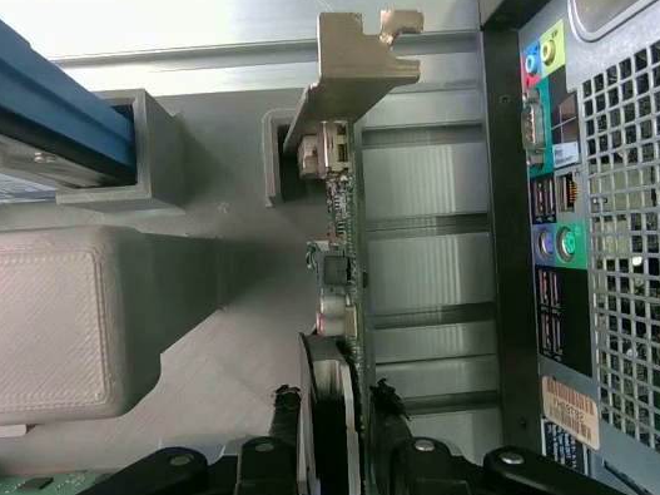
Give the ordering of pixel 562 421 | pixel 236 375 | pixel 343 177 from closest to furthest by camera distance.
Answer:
pixel 343 177, pixel 562 421, pixel 236 375

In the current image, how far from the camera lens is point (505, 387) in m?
0.21

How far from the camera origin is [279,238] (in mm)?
210

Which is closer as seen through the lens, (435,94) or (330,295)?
(330,295)

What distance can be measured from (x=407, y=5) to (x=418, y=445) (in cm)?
18.6

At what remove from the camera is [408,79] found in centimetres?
9.4

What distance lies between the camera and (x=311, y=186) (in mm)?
191

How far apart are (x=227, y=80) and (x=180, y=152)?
0.04 m

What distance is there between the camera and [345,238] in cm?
14.6

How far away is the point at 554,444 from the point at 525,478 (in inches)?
5.03

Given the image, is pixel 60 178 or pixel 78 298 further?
pixel 60 178

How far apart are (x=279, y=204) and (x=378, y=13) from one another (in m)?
0.10

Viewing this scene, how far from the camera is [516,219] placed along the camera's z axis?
0.659 ft

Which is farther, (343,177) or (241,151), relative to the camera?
(241,151)

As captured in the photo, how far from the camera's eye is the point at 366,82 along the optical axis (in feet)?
0.31

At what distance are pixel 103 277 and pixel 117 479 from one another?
0.04 m

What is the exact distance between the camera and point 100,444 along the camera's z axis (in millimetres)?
206

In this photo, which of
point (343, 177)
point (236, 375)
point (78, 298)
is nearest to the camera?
point (78, 298)

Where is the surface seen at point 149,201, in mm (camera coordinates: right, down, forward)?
(-66, -17, 178)

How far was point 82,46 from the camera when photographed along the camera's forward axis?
0.21 m

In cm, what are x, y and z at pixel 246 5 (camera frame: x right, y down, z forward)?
(-3.6, -10.5, 21.4)

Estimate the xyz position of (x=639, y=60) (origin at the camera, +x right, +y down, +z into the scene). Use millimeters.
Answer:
(84, -51, 136)

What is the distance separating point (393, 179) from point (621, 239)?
9.5cm
